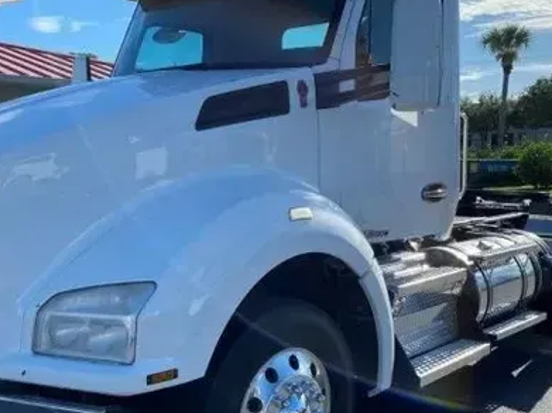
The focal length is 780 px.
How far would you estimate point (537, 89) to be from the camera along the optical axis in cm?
513

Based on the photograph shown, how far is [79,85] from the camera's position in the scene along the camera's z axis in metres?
3.81

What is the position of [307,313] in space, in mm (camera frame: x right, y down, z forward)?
(135, 470, 3421)

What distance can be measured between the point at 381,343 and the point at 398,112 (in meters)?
1.40

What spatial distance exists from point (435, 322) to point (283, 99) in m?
1.96

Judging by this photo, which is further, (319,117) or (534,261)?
(534,261)

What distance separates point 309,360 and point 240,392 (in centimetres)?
46

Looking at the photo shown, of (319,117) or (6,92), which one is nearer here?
(319,117)

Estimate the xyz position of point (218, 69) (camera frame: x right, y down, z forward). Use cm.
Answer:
(-30, -71, 404)

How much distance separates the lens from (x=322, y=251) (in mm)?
3445

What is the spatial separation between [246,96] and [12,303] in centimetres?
145

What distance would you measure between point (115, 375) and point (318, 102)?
1.83 m

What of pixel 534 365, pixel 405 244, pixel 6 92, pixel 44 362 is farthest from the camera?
pixel 6 92

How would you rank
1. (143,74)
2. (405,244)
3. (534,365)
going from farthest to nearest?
(534,365) → (405,244) → (143,74)

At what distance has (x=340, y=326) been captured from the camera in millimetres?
3801

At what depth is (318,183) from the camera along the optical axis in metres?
3.98

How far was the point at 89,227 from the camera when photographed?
9.80ft

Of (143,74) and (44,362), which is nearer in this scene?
(44,362)

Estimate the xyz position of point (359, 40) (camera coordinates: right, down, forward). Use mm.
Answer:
(436, -875, 4116)

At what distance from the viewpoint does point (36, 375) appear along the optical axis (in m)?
2.76

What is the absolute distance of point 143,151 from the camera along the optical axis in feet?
10.4

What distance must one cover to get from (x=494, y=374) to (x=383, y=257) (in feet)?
5.77

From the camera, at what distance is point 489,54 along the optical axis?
4.93 m
